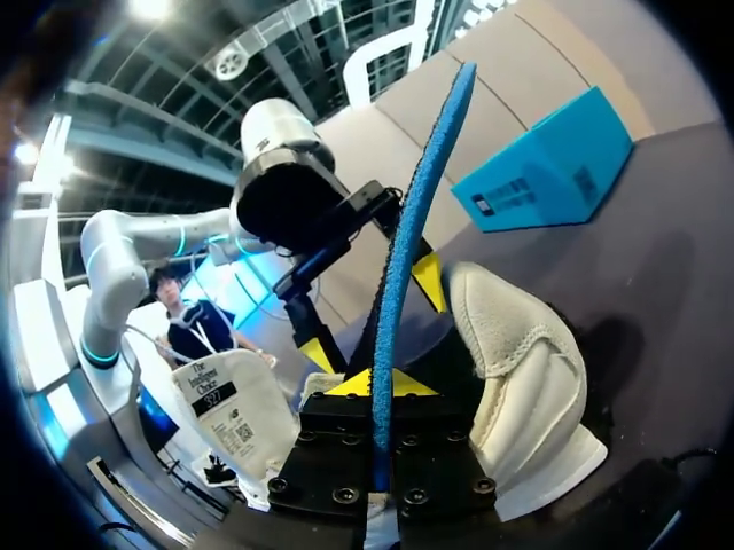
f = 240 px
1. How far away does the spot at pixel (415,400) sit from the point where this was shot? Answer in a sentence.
That's 83 millimetres.
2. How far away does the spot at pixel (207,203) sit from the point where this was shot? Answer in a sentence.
That's 4970 millimetres.
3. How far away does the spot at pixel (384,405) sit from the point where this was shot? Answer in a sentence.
That's 76 millimetres.
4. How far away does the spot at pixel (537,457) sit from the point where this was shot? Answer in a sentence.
That's 64 millimetres.
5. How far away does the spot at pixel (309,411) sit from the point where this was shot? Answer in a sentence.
That's 72 millimetres.
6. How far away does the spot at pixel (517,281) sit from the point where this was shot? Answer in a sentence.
That's 275 millimetres.
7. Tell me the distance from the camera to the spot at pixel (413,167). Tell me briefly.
Roughly 1630 millimetres.
